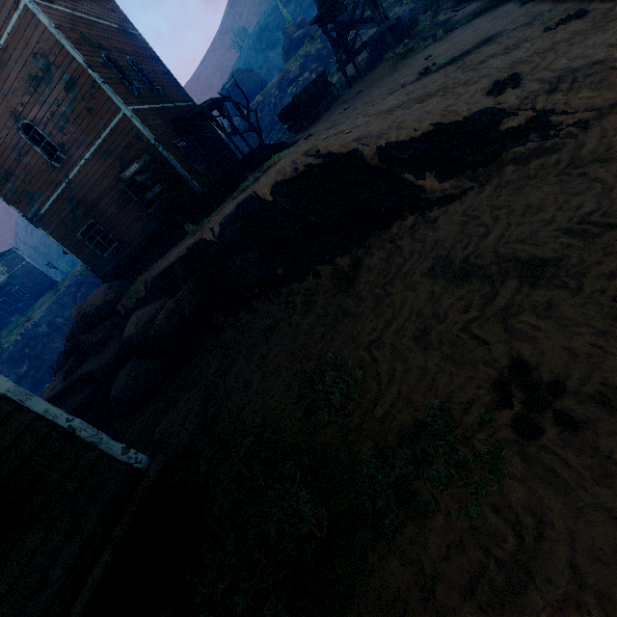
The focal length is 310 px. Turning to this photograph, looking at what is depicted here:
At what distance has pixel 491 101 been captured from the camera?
6137mm

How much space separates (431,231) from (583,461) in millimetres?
4421

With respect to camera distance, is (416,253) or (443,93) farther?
(443,93)

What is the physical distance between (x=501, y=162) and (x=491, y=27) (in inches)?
341

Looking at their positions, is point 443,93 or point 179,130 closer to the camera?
point 443,93

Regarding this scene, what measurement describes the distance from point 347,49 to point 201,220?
13.2 meters

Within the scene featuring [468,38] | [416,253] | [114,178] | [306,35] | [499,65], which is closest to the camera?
[416,253]

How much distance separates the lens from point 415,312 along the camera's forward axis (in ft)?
14.9

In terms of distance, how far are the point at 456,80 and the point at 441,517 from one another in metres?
9.81

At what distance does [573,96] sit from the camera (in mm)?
5105

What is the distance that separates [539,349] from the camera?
306cm

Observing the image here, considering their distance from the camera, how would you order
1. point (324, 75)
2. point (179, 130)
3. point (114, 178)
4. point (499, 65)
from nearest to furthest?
point (499, 65) → point (114, 178) → point (179, 130) → point (324, 75)

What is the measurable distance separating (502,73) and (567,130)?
2.99 m

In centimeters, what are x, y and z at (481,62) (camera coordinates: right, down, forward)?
(463, -659, 826)

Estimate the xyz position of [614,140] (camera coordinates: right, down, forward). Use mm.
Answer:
(4364, -2399, 4398)

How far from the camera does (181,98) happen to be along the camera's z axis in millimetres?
17531

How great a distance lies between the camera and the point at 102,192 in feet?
47.0

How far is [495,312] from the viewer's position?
3.68 meters

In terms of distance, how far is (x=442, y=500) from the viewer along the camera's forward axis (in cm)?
266

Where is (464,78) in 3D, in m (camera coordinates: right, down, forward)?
(4.01, -5.92, 7.95)

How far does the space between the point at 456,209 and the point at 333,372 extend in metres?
3.86

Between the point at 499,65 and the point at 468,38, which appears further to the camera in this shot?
the point at 468,38

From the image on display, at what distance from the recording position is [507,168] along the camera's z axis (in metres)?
5.54
